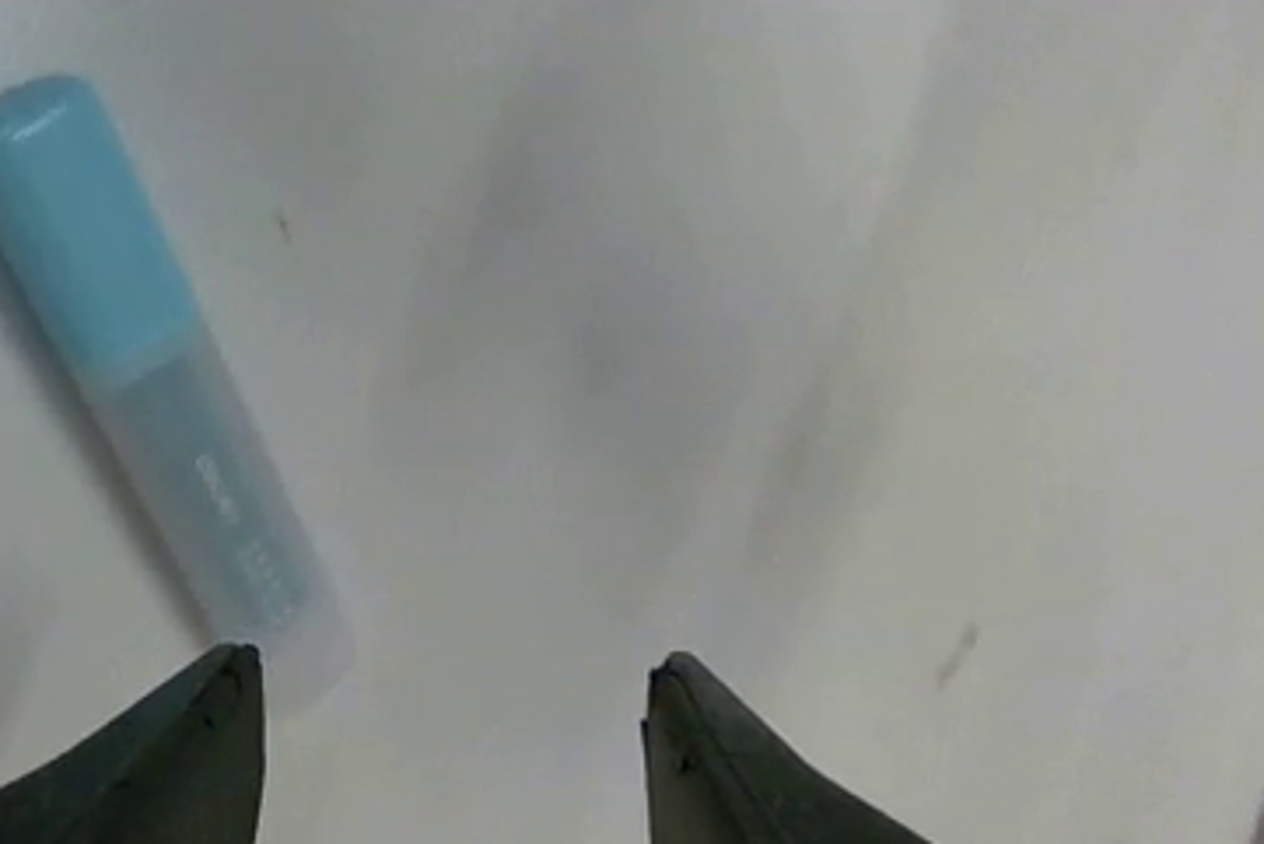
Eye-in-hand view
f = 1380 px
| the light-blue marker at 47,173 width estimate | 0.9 inches. |
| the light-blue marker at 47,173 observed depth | 8.0 inches. |
